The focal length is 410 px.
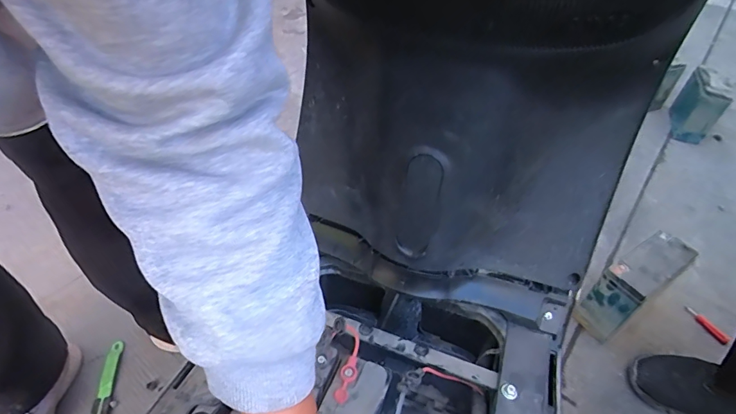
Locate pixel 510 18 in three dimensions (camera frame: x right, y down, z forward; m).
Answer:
(0.106, -0.140, 0.308)

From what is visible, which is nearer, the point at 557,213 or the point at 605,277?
the point at 557,213

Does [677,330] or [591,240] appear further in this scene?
[677,330]

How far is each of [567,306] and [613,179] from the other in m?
0.16

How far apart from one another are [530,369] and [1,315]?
685 millimetres

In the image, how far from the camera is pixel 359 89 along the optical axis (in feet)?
1.48

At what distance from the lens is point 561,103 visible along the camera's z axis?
0.40 metres

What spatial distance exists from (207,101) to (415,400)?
1.698 feet

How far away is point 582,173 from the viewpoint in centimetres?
43.6

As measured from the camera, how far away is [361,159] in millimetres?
484

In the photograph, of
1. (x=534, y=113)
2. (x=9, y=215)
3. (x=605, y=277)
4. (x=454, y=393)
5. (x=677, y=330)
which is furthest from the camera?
(x=9, y=215)

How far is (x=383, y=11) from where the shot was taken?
348 mm

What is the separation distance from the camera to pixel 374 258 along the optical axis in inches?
19.60

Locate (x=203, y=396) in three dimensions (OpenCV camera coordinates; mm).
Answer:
(-164, 189, 414)

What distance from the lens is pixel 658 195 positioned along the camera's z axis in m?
1.07

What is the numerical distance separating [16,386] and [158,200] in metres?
0.60

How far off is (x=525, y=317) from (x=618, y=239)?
0.60 m

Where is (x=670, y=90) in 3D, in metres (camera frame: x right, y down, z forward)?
(0.914, -0.351, 1.254)

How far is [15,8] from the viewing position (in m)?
0.17

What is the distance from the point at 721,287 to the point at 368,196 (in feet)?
3.01

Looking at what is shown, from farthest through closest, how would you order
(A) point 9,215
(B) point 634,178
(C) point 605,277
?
(B) point 634,178 → (A) point 9,215 → (C) point 605,277

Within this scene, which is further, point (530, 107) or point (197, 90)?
point (530, 107)

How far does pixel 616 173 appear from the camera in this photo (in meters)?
0.43
